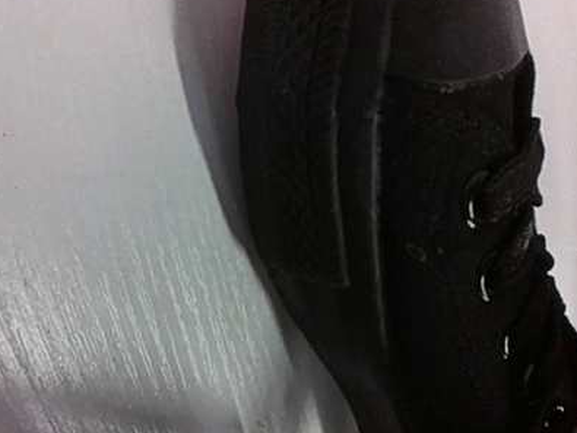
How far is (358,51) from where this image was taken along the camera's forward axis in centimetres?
7.1

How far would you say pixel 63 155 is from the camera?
7.2cm

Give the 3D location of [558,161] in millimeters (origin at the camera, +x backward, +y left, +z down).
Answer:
(-301, -182, -39)

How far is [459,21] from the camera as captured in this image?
0.074 meters

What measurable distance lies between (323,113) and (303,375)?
0.219 feet

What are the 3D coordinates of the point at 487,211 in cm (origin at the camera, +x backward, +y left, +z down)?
(-8.0, -3.4, -0.1)

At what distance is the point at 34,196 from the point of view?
2.70 inches

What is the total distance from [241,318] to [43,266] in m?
0.043

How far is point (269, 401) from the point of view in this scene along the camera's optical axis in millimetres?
107

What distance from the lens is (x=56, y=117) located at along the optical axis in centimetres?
7.1

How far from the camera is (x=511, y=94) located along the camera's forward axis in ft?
0.278

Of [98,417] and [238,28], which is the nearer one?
[98,417]

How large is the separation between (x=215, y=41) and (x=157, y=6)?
1.4 centimetres

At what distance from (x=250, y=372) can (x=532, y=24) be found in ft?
0.853

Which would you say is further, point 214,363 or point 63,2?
point 214,363

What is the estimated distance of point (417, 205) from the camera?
0.256 ft

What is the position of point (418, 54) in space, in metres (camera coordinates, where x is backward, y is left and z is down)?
(-0.072, -0.020, -0.025)

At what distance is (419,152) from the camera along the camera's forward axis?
7.6 centimetres

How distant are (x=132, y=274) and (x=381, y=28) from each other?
2.22 inches

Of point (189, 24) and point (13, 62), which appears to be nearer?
point (13, 62)
